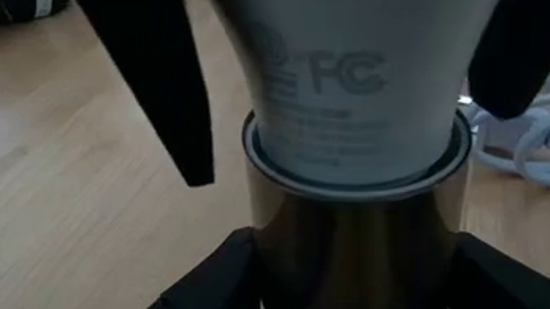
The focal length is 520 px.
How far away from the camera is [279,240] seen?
87 millimetres

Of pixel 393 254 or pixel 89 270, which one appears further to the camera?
pixel 89 270

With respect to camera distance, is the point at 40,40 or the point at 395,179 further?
the point at 40,40

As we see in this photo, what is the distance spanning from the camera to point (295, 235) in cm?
8.4

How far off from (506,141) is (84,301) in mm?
171

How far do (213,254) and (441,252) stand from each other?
1.59 inches

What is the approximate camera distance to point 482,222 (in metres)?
0.174

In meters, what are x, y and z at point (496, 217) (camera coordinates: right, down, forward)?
(0.078, 0.022, 0.174)

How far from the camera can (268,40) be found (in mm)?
67

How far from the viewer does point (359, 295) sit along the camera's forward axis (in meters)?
0.087

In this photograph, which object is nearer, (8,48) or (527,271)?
(527,271)

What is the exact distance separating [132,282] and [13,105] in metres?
0.170

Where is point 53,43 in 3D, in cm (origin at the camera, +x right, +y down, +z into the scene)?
(-15.2, -7.6, 36.5)

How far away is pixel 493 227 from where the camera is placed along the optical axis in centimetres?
17.1

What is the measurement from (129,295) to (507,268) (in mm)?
118

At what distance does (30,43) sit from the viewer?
369 millimetres

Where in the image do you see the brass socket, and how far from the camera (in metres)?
(357,276), 0.085 metres

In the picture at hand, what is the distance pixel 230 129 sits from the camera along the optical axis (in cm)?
24.1
